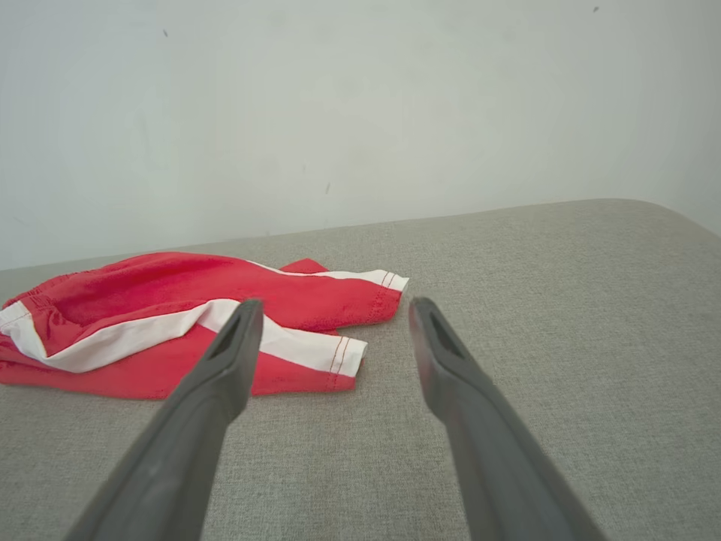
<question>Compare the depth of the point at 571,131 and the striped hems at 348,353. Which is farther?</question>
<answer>It would be the point at 571,131.</answer>
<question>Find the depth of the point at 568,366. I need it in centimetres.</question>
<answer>Its depth is about 24.2 cm.</answer>
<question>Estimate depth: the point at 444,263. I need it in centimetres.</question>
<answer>I'd say 35.0 cm.</answer>
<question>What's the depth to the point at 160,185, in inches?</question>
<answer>22.8 in.</answer>
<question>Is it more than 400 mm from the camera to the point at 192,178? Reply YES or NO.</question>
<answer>YES</answer>
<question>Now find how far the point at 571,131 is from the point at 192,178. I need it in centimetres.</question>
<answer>58.0 cm</answer>
